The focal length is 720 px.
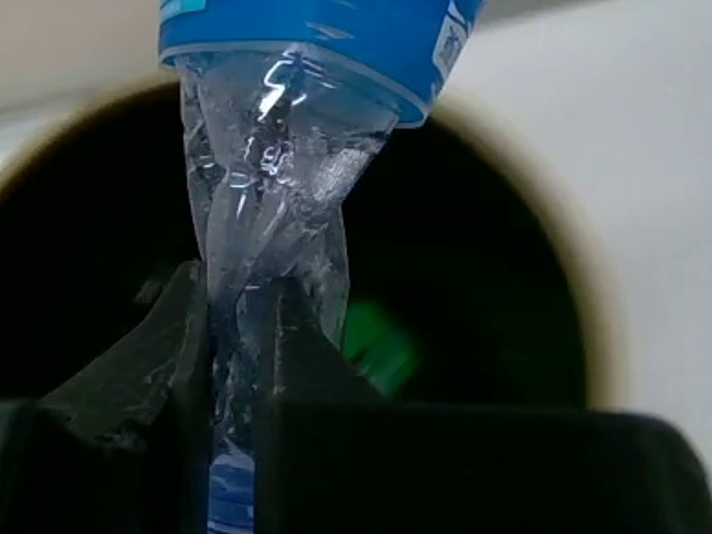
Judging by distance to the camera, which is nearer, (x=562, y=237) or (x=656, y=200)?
(x=562, y=237)

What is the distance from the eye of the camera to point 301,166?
0.13 metres

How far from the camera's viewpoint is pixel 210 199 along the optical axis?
13.2 cm

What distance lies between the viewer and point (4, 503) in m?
0.04

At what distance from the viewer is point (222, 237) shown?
0.425 ft

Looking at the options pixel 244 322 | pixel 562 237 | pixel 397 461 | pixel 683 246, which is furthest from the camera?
pixel 683 246

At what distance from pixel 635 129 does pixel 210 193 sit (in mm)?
550

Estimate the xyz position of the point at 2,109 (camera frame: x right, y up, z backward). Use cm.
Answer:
(-31.0, 13.8, -59.4)

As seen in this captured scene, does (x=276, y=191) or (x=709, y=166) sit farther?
(x=709, y=166)

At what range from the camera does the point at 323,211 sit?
0.13 metres

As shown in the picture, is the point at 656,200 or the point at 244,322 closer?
the point at 244,322

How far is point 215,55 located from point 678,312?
47.8cm

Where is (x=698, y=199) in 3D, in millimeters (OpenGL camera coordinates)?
(259, 53, -576)

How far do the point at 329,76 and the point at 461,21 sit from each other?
2.8 centimetres

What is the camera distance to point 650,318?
526 millimetres

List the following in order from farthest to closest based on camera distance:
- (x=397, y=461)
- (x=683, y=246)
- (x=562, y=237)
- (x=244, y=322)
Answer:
(x=683, y=246) → (x=562, y=237) → (x=244, y=322) → (x=397, y=461)

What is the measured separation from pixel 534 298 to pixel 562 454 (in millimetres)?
240

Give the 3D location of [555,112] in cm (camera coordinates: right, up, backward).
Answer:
(16.5, 13.0, -61.6)

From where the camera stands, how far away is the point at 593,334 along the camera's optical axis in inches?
9.26

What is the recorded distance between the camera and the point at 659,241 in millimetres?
557

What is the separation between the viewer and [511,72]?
2.094ft

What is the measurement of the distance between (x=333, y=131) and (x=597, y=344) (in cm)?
13.8
